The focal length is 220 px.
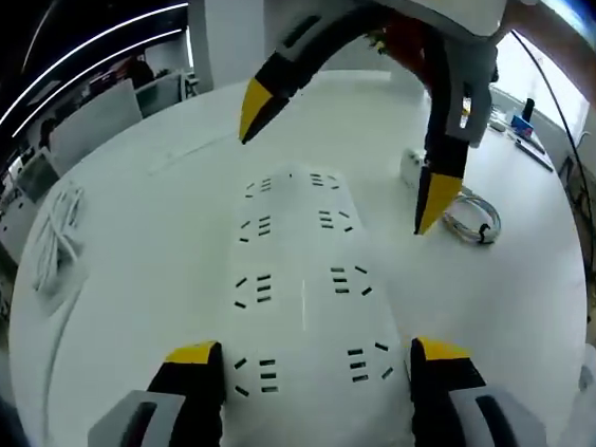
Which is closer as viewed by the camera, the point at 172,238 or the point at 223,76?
the point at 172,238

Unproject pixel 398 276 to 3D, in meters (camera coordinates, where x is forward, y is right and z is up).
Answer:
(0.141, 0.070, -0.036)

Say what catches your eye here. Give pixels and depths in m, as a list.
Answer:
- white power strip (303, 282): 0.111 m
- white bench (153, 198): 0.230 m

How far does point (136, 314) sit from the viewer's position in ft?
0.42

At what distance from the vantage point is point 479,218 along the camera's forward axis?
0.574 ft

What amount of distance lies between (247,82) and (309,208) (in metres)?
0.88

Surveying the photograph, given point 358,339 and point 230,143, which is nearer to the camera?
point 358,339

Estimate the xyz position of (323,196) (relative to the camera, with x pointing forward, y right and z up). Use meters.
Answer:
(0.162, 0.019, 0.020)

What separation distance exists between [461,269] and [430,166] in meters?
0.09

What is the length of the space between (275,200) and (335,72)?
1110 mm

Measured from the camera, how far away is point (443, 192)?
10.7 cm

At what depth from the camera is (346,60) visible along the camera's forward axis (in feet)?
6.25

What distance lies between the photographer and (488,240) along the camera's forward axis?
0.15 m

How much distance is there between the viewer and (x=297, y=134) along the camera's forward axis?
0.31 meters

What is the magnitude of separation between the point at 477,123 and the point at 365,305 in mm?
116

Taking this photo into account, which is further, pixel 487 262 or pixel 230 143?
pixel 230 143

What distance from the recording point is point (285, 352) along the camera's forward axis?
0.09 meters

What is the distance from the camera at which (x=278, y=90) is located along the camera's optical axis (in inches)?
4.58
